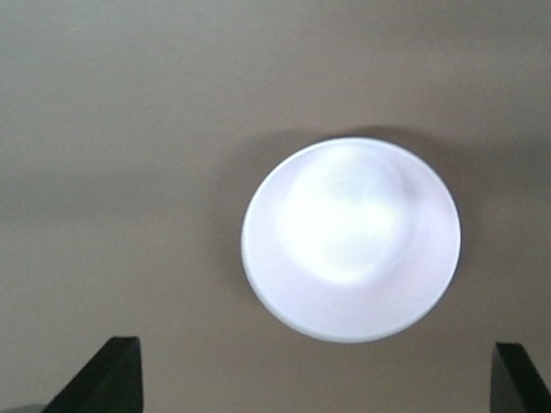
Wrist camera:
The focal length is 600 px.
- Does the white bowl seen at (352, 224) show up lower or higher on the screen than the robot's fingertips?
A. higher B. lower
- A
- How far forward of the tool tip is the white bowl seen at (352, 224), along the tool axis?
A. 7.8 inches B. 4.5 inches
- A
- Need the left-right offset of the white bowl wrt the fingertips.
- right 0.3 inches
